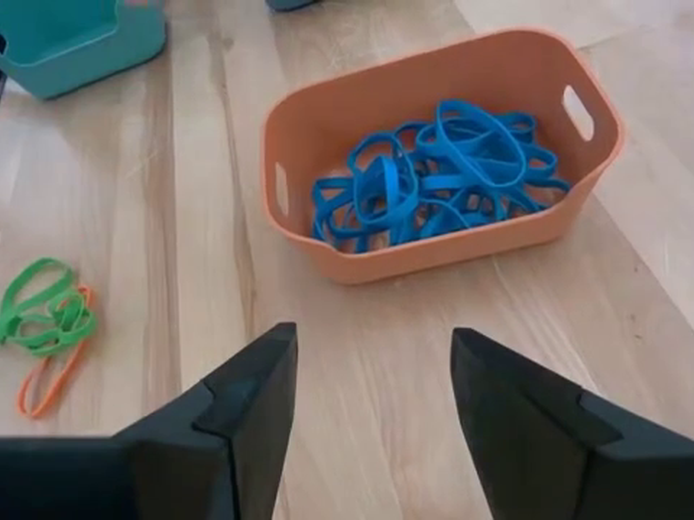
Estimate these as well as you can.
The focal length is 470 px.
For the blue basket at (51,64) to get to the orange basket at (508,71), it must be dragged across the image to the right.
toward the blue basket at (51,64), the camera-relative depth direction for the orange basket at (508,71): farther
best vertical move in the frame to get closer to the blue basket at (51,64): up
